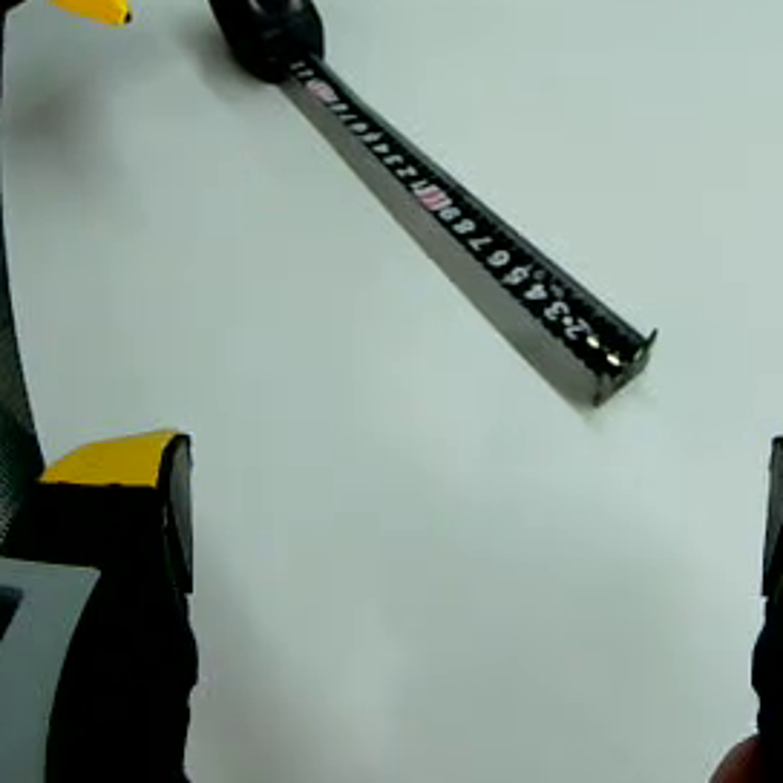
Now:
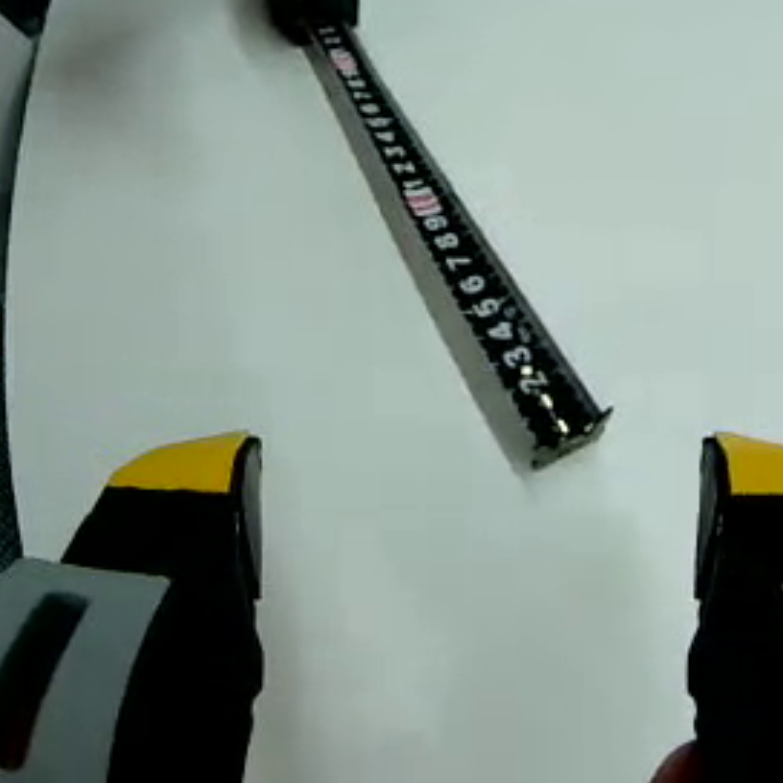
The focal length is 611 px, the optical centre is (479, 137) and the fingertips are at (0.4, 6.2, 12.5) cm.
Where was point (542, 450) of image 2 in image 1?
[604, 384]
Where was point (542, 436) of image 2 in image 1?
[602, 371]
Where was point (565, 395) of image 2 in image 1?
[609, 333]
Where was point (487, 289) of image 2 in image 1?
[513, 260]
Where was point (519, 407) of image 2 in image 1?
[573, 351]
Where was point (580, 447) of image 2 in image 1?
[633, 376]
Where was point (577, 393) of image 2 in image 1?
[620, 328]
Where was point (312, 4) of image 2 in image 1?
[280, 41]
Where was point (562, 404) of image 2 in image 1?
[608, 341]
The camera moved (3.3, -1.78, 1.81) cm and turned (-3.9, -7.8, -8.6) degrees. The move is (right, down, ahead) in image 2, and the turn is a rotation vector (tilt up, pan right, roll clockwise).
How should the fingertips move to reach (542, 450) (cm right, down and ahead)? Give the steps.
Same point in image 1: (604, 384)
Lens distortion: noticeable, but triangulation still works here
Without the rotation = (604, 384) rotated by (3.9, 7.8, 8.6) degrees = (653, 366)
Shift in x = 653 - 542 = 111 px
Pixels from centre = 653 - 479 = 174 px
Depth = (focal length * move right - pixels from centre * move ahead) / shift = (611 * 3.3 - 174 * 1.81) / 111 = (2016.3 - 314.94) / 111 = 1701.36 / 111 = 15.3 cm
Right of the camera ≈ 1.7 cm
Down from the camera ≈ 8.7 cm
Offset = (right, down, depth) - fingertips = (1.7, 8.7, 15.3) - (0.4, 6.2, 12.5) = (1.3, 2.5, 2.8) cm
Would the fingertips close on that exact spot? no
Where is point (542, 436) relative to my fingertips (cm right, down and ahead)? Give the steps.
Same point in image 1: (602, 371)
Lens distortion: noticeable, but triangulation still works here
Without the rotation = (602, 371) rotated by (3.9, 7.8, 8.6) degrees = (653, 353)
Shift in x = 653 - 542 = 111 px
Pixels from centre = 653 - 479 = 174 px
Depth = (focal length * move right - pixels from centre * move ahead) / shift = (611 * 3.3 - 174 * 1.81) / 111 = (2016.3 - 314.94) / 111 = 1701.36 / 111 = 15.3 cm
Right of the camera ≈ 1.7 cm
Down from the camera ≈ 8.2 cm
Offset = (right, down, depth) - fingertips = (1.7, 8.2, 15.3) - (0.4, 6.2, 12.5) = (1.3, 2.0, 2.8) cm
Would the fingertips close on that exact spot? no
